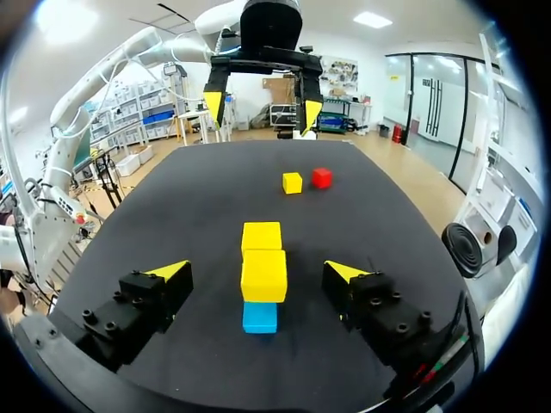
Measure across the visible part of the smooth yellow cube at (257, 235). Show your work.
Real size ≈ 3.1 cm
Edge pixels: (242, 237), (280, 234)
Apparent size = √((280 - 242)² + (237 - 234)²) = 38 px
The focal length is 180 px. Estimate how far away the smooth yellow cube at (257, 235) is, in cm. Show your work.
Distance from the camera = focal length × real size / apparent size = 180 × 3.1 / 38 = 14.7 cm
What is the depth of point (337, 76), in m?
3.382
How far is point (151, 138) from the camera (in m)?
3.888
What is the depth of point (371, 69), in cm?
311.1
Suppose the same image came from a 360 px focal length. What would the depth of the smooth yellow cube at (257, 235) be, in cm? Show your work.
Distance from the camera = focal length × real size / apparent size = 360 × 3.1 / 38 = 29.4 cm
